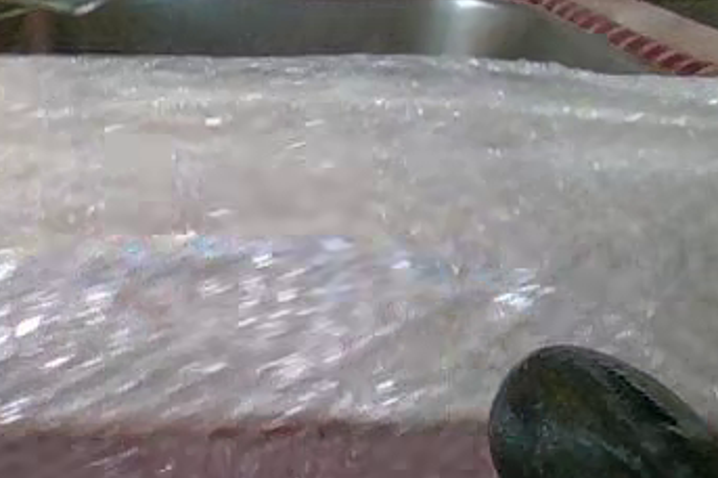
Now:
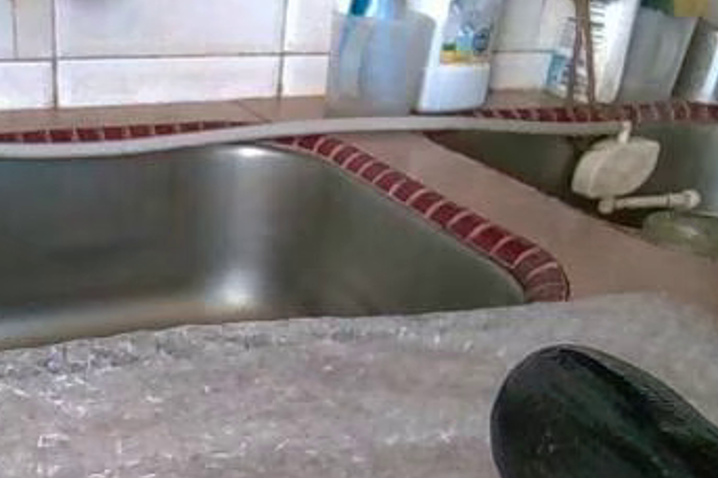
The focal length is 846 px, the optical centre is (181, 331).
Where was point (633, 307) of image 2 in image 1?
out of view
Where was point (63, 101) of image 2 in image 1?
out of view
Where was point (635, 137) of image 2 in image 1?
out of view
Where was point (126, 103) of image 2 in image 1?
out of view
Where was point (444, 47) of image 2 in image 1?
out of view
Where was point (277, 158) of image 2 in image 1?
[490, 7]
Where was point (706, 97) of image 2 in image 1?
out of view
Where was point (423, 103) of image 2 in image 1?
out of view
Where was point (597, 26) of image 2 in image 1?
out of view
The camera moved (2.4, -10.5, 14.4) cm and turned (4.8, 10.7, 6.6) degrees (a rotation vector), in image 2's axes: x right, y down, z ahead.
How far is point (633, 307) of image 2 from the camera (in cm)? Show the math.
Match in image 1: out of view, so can't triangulate
Depth ≈ 34.1 cm
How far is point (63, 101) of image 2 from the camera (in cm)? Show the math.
Match in image 1: out of view, so can't triangulate
Depth ≈ 65.8 cm
